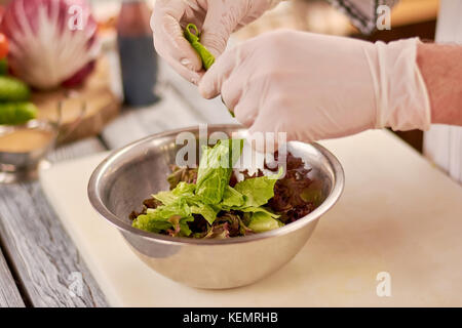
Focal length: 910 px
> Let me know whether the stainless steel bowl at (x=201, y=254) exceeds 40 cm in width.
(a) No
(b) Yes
a
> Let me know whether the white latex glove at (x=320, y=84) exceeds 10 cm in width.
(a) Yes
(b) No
b
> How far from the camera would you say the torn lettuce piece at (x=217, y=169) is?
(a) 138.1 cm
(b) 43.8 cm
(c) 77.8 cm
c
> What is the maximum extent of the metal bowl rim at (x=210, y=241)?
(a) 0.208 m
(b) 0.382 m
a
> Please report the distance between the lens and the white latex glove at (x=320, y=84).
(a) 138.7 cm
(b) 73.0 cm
b
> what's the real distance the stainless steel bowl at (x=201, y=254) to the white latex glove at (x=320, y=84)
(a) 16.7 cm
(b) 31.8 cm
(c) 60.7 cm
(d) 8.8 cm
a
